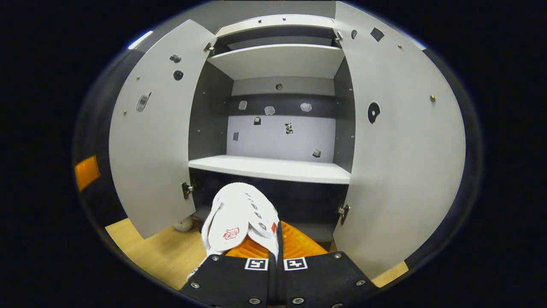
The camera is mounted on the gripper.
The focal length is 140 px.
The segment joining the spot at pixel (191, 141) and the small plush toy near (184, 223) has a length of thirty-five centimetres.
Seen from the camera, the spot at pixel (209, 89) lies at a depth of forty-two centimetres.
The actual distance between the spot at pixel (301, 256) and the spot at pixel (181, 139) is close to forty-three centimetres.
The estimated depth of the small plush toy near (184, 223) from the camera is thirty-eight centimetres.
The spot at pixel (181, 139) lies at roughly thirty-four centimetres from the camera.
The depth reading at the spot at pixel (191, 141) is forty centimetres.
